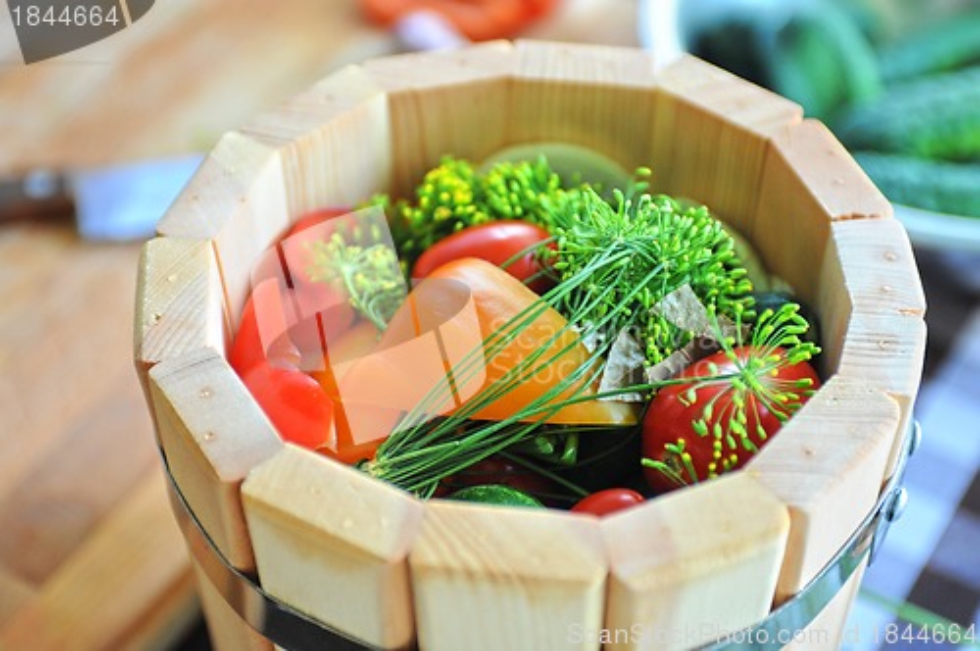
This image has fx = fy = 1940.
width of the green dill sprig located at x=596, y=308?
7.2 centimeters
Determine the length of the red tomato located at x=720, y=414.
6.5 centimeters
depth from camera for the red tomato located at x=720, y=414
64.3 centimeters
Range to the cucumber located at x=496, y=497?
63.9 centimeters
